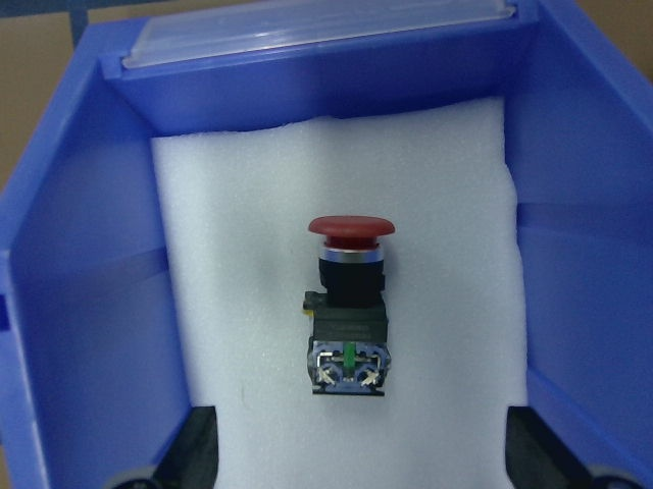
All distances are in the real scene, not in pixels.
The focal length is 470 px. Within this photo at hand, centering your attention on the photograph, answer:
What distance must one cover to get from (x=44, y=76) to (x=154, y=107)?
0.092 meters

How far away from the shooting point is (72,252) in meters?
0.157

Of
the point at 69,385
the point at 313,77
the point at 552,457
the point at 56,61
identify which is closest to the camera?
the point at 552,457

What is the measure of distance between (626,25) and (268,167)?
0.671ft

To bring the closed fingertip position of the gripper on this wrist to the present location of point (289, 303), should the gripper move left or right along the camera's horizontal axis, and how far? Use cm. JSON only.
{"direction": "left", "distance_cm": 3.2}

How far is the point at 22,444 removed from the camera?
0.131m

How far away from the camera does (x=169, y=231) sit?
232 mm

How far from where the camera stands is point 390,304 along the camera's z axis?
235 millimetres

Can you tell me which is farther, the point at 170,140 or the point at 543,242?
the point at 170,140

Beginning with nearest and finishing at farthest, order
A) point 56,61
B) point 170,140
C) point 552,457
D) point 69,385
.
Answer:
point 552,457 → point 69,385 → point 170,140 → point 56,61

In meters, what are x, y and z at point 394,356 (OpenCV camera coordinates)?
(0.033, 0.055, 0.237)

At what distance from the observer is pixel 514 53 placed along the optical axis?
197mm

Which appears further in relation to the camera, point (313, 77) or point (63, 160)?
point (313, 77)

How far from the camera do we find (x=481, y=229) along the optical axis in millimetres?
229

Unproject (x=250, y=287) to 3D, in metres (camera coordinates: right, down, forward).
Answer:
(-0.039, 0.020, 0.234)

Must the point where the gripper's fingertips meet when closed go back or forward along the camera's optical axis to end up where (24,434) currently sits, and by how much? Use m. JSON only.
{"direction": "back", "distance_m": 0.030}

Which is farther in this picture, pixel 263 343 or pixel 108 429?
pixel 263 343

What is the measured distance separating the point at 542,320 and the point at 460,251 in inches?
1.89

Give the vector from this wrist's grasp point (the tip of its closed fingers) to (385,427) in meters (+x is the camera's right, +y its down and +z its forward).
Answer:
(0.016, 0.035, 0.080)

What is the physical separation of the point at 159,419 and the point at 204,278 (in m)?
0.067

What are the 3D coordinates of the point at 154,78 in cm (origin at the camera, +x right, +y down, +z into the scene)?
(-7.1, -6.8, 19.3)

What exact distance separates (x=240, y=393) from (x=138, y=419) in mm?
61

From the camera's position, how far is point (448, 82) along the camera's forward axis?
21.2cm

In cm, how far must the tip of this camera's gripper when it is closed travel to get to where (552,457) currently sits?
6.2

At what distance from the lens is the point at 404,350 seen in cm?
23.7

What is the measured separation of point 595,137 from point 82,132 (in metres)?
0.178

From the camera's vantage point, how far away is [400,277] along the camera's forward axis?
0.766 feet
